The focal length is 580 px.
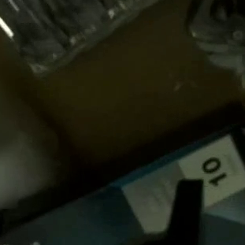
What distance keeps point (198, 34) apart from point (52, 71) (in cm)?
5.6

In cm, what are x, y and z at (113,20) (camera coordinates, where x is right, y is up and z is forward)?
(-0.2, 3.1, 18.1)

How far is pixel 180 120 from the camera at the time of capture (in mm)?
198

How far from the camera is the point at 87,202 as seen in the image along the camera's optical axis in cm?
17.9

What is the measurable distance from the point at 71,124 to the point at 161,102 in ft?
0.11

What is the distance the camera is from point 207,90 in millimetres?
191

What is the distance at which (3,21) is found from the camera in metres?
0.20

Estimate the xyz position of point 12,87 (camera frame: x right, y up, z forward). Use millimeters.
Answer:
(-38, 12, 214)

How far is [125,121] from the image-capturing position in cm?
20.5

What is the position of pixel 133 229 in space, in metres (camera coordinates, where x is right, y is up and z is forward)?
(0.004, -0.033, 0.181)

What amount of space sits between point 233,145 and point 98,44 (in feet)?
0.19

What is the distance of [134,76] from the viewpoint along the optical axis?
0.20 meters

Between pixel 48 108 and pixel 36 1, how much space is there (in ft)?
0.14

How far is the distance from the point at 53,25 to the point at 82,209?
5.8cm

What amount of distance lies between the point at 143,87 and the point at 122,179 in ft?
0.12

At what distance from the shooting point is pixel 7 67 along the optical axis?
0.21 metres

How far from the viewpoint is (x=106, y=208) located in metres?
0.18

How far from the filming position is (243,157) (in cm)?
17.7
